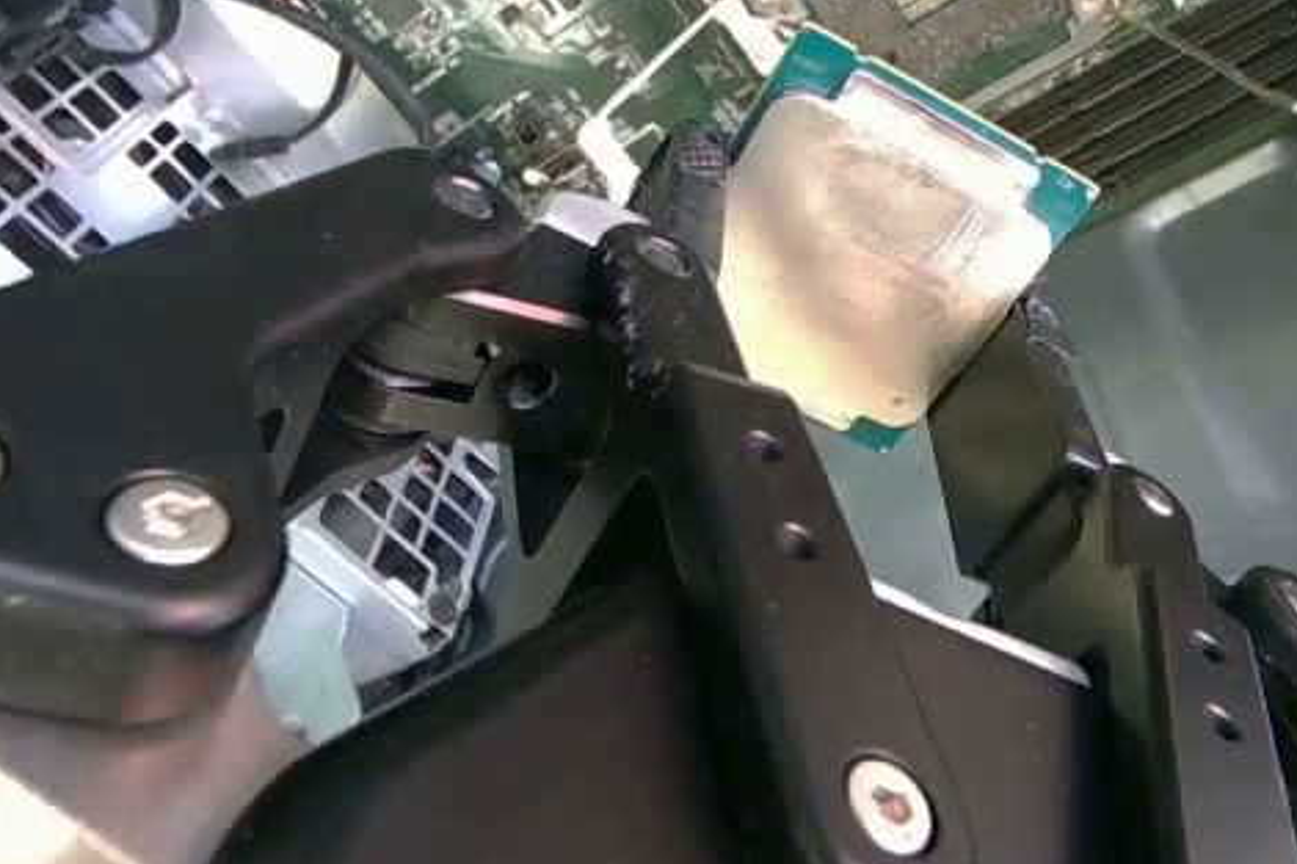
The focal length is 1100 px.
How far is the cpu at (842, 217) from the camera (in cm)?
15.0
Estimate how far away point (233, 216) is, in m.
0.085
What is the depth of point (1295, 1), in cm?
28.0
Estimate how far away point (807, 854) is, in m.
0.058
